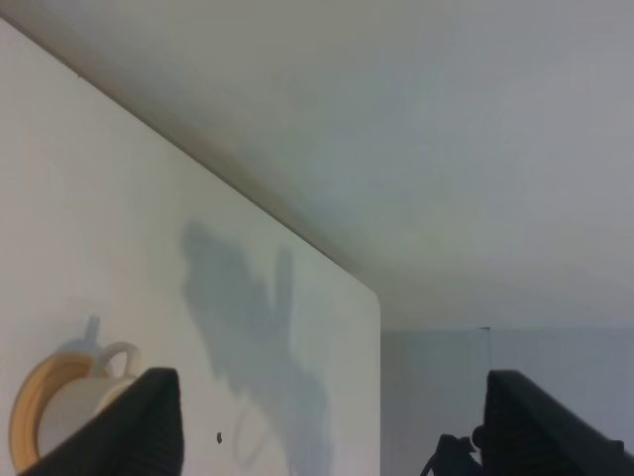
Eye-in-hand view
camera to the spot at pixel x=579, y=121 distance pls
48.1 cm
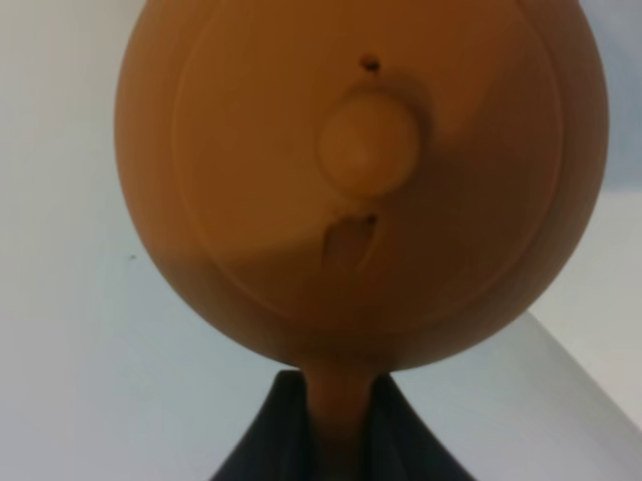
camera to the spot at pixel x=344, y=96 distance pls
9.0 cm
